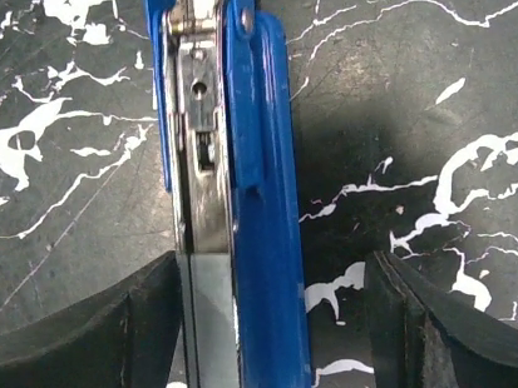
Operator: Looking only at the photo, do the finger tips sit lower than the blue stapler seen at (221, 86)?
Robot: Yes
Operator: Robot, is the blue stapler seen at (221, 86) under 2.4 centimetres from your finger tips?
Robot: No
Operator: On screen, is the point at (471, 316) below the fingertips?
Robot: Yes
